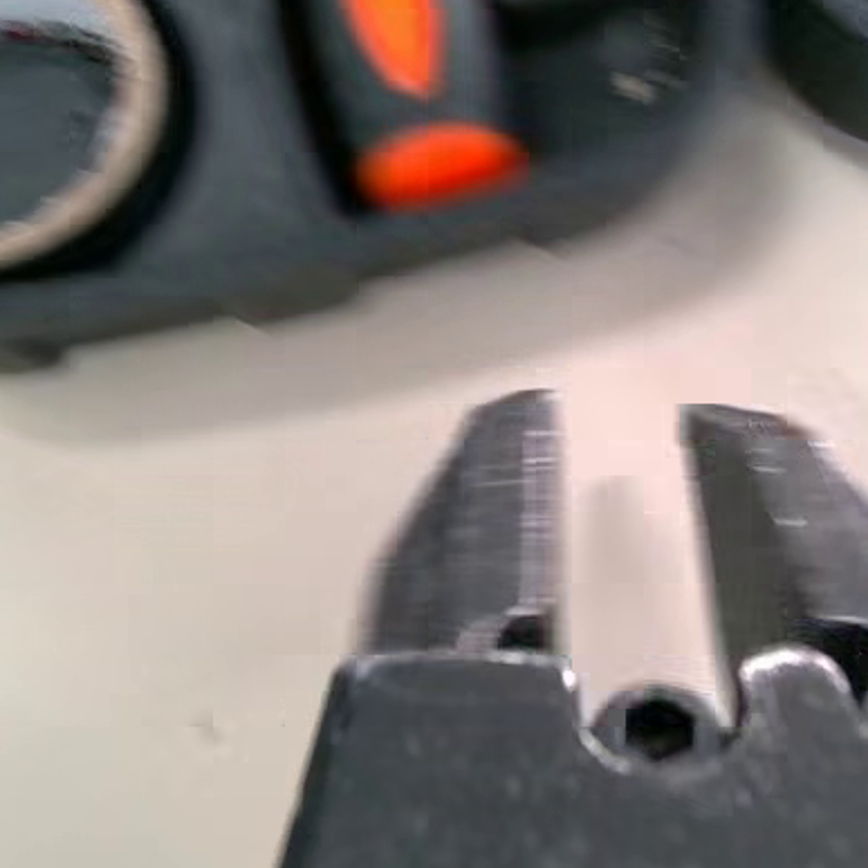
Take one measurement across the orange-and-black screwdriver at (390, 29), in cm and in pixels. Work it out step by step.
Actual size ≈ 2.9 cm
Edge pixels: (313, 49), (485, 5)
Size in the image = √((485 - 313)² + (49 - 5)²) = 178 px
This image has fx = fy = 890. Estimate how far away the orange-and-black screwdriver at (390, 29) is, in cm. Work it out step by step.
Distance = focal length · actual size / size in the image = 890 · 2.9 / 178 = 14.5 cm
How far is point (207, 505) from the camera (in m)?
0.138
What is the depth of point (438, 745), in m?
0.054
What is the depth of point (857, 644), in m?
0.068
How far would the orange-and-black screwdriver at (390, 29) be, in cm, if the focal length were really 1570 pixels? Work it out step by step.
Distance = focal length · actual size / size in the image = 1570 · 2.9 / 178 = 25.6 cm
